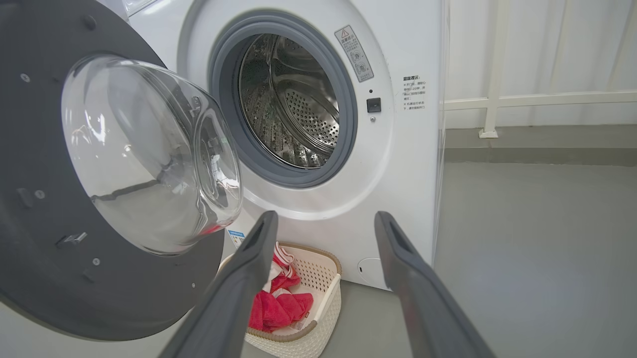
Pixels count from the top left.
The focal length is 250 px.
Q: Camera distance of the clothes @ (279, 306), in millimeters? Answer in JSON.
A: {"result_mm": 529}
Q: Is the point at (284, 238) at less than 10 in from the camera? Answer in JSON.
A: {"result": false}
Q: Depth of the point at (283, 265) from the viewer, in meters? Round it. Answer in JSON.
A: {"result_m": 0.58}
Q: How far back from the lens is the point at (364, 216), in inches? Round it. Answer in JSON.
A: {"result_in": 18}
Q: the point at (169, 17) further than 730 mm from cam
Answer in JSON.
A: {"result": false}
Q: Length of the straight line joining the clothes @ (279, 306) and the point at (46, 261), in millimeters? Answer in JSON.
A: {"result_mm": 431}
